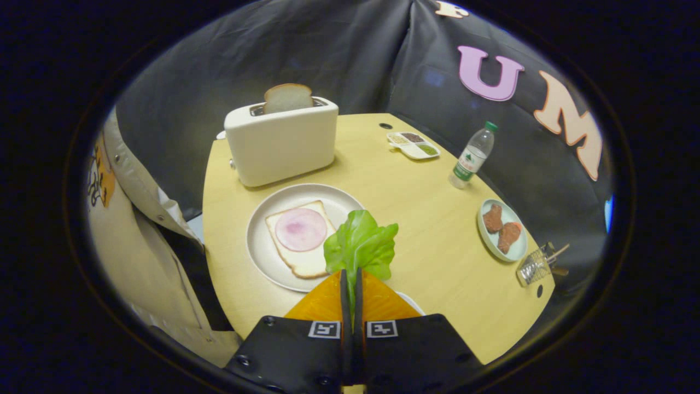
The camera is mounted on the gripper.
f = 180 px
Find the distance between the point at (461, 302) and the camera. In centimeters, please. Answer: 23.6 centimeters
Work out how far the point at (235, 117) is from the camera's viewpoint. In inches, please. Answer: 8.8 inches
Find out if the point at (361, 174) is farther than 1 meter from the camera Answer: no
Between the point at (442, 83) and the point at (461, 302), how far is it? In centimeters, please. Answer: 83.7 centimeters
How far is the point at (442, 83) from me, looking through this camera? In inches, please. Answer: 19.9 inches
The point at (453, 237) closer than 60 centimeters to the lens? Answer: yes
